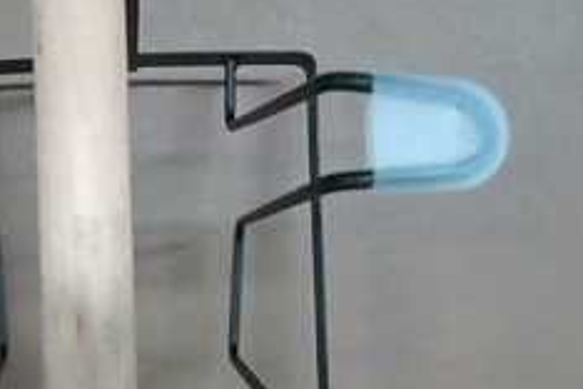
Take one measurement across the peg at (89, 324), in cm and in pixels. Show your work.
True span ≈ 1.3 cm
Endpoints: (43, 325), (133, 324)
Span in the image = √((133 − 43)² + (325 − 324)²) = 90 px
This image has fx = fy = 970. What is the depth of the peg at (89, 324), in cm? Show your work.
Depth = focal length × true span ÷ span in the image = 970 × 1.3 ÷ 90 = 14.0 cm
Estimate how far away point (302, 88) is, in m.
0.309
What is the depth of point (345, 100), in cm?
33.4
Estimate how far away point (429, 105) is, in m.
0.161
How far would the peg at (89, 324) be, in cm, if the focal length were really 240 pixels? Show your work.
Depth = focal length × true span ÷ span in the image = 240 × 1.3 ÷ 90 = 3.5 cm
